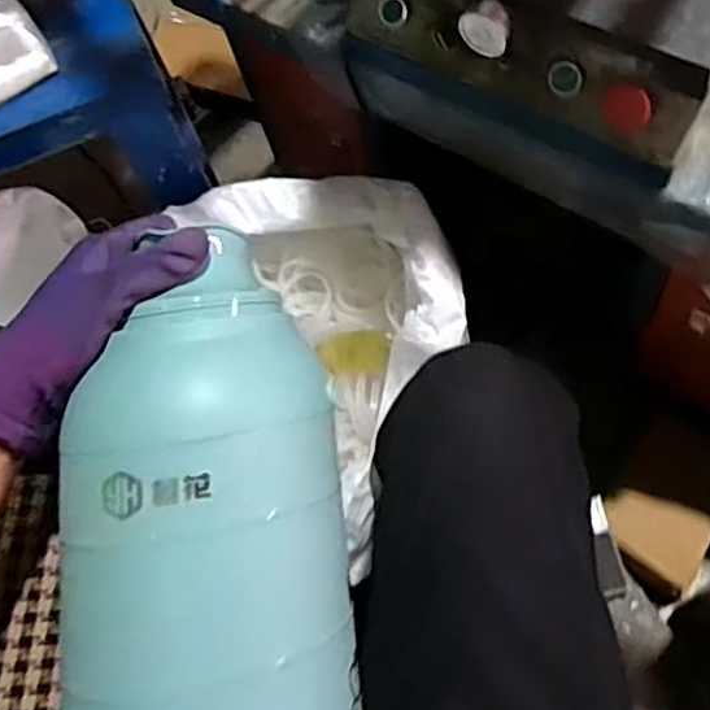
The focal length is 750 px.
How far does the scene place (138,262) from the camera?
418mm

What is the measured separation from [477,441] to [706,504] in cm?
60.1

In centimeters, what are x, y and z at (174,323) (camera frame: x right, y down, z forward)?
(-9.7, -2.4, 43.8)

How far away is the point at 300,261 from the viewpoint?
861 millimetres

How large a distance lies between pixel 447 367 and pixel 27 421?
0.275 m

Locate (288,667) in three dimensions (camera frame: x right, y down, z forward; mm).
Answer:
(-28, 145, 440)

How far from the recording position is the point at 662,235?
25.80 inches

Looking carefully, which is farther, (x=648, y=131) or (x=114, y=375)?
(x=648, y=131)

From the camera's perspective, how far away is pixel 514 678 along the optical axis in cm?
47.8

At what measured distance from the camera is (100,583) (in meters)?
0.420

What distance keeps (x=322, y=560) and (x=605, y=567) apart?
0.581 m

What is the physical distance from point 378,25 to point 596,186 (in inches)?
10.35

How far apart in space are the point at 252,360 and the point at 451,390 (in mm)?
183

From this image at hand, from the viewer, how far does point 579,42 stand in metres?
0.574

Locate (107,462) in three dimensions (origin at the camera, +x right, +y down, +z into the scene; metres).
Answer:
(-0.118, 0.043, 0.413)

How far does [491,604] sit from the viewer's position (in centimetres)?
49.6

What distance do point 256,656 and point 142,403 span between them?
137mm

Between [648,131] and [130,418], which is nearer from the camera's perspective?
[130,418]

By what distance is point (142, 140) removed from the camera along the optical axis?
2.385ft

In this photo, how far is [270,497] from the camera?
43.6cm
